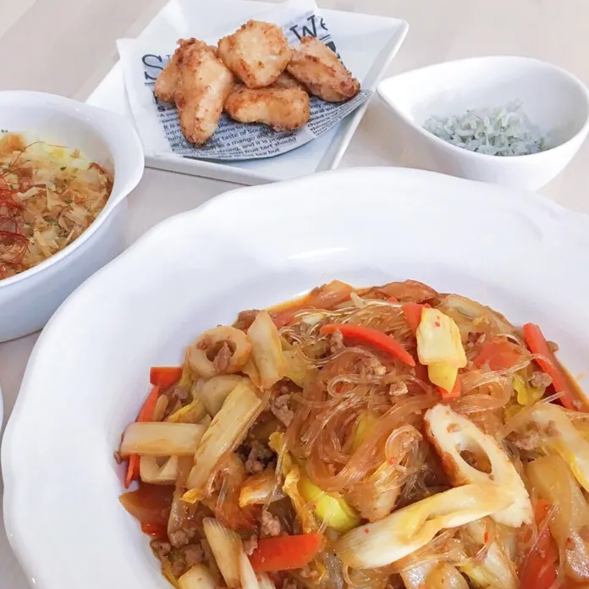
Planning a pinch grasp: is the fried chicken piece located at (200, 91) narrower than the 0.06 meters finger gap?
yes
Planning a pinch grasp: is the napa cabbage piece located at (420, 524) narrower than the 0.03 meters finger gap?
yes
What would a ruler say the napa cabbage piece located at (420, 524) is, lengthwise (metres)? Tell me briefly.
0.074 meters, roughly.
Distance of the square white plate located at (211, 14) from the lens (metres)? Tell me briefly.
About 0.697 meters.
